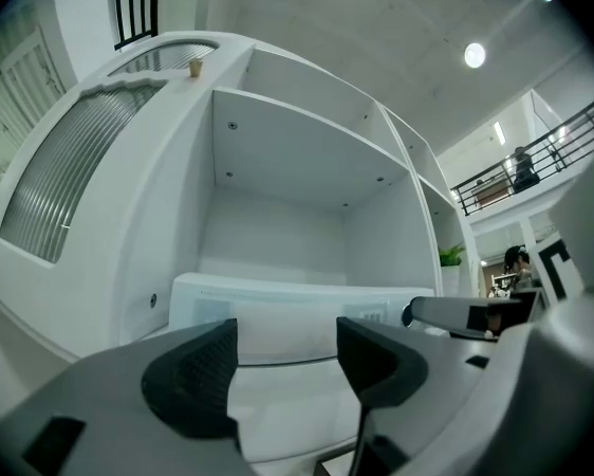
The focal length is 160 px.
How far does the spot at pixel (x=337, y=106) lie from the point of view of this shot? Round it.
It's about 44 cm away.
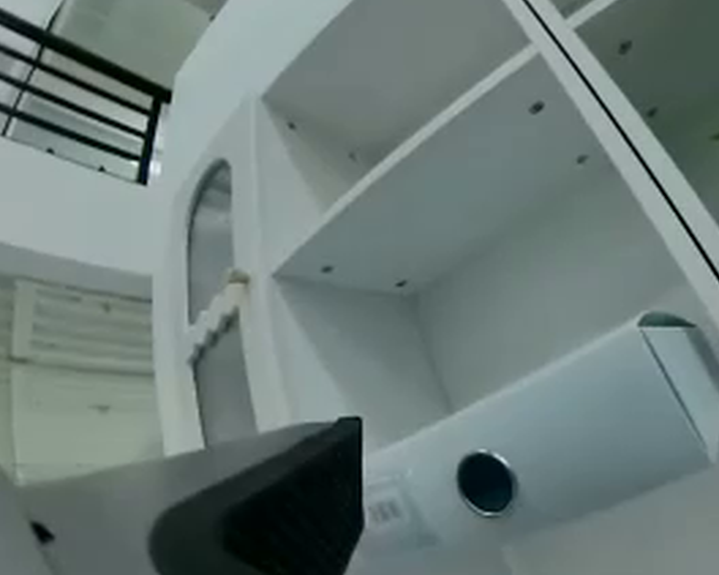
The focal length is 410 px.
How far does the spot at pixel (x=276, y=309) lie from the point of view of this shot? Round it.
It's about 51 cm away.
